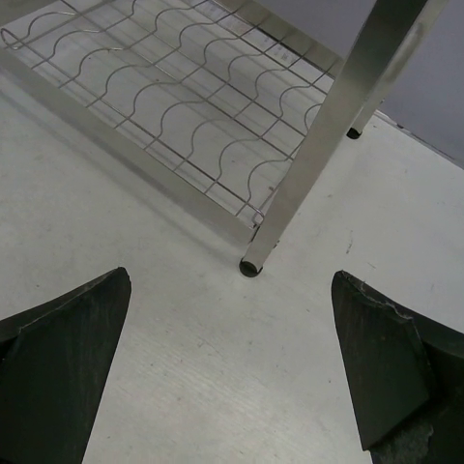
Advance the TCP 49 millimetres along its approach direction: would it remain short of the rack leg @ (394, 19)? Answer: Yes
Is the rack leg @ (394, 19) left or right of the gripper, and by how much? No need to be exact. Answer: Right: 71 millimetres
